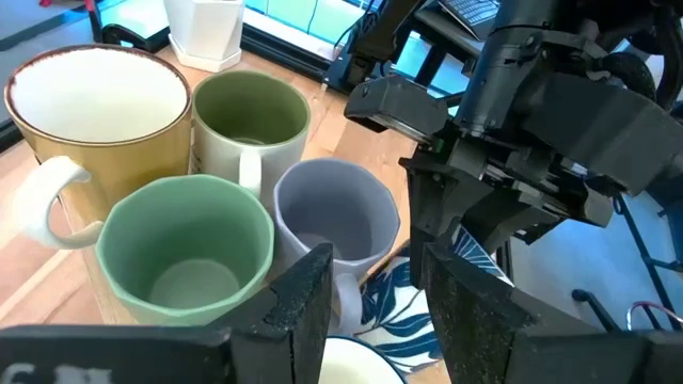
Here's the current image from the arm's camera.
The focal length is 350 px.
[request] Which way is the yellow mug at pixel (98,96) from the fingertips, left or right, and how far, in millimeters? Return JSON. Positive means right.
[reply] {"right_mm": -169}
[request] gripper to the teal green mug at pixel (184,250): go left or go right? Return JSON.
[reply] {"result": "left"}
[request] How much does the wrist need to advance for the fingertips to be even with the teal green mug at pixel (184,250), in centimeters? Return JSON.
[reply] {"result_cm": 12.8}
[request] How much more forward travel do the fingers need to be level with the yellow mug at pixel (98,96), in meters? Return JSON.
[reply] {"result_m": 0.132}
